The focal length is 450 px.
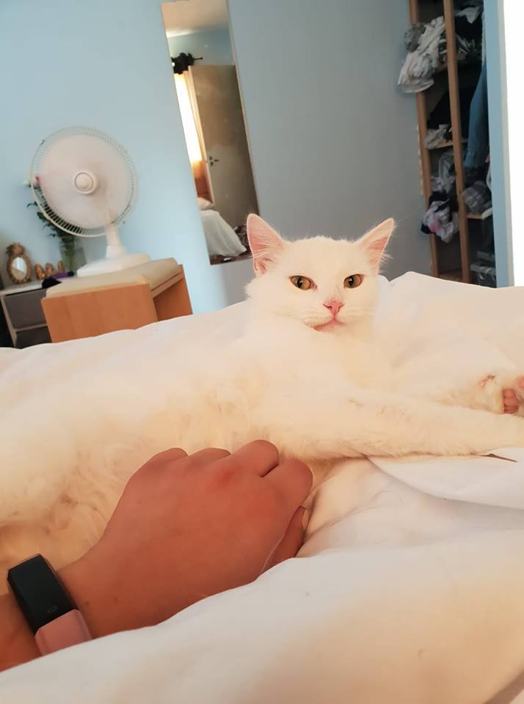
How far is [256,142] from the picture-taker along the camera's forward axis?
3533mm

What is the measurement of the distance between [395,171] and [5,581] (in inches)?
155

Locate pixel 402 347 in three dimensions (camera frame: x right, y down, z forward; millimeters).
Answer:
(318, -9, 1011)

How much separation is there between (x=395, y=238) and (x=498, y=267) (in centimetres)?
156

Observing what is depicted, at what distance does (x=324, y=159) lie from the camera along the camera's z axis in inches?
144

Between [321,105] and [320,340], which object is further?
[321,105]

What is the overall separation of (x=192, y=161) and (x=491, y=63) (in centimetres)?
218

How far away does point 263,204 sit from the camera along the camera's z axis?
3.66 metres

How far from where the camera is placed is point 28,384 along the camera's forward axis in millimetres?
1006

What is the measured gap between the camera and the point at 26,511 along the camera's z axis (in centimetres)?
60

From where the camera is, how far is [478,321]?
103 cm

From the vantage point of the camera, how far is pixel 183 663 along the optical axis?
29 cm

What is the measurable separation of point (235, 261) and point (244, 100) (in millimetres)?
1219

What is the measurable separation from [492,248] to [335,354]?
2.94 metres

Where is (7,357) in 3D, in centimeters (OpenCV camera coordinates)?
(-71, 2, 125)

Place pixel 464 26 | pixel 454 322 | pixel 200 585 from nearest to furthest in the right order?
pixel 200 585
pixel 454 322
pixel 464 26

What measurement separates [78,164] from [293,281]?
7.02 ft

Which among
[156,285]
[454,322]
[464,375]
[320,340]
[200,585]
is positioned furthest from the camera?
[156,285]

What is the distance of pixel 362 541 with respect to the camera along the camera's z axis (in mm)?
465

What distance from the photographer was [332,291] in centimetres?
93

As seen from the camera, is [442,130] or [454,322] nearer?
[454,322]

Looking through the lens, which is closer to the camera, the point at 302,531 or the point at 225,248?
the point at 302,531

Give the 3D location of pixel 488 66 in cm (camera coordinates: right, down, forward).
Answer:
(110, -139, 217)
